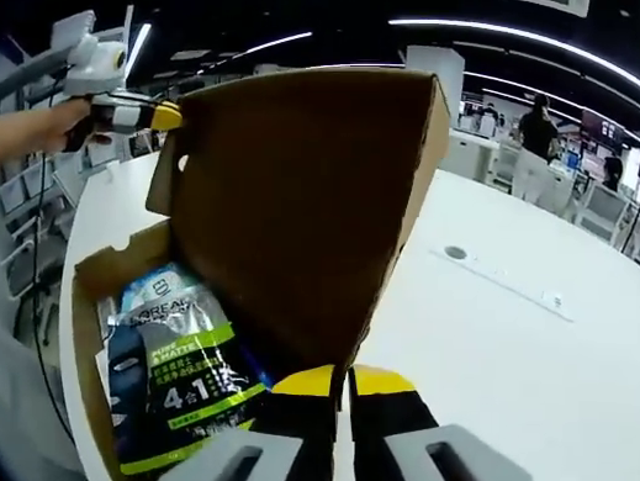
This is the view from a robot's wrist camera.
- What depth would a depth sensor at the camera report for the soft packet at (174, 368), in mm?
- 148 mm.
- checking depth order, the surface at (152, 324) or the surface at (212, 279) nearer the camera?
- The surface at (152, 324).
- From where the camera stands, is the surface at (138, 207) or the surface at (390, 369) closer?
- The surface at (390, 369).
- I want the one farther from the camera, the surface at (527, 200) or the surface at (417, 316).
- The surface at (527, 200).
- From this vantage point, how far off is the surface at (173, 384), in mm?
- 137 mm.
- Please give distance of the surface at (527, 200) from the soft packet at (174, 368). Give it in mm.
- 2859 mm.
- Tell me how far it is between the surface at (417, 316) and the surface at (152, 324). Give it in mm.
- 284 mm.
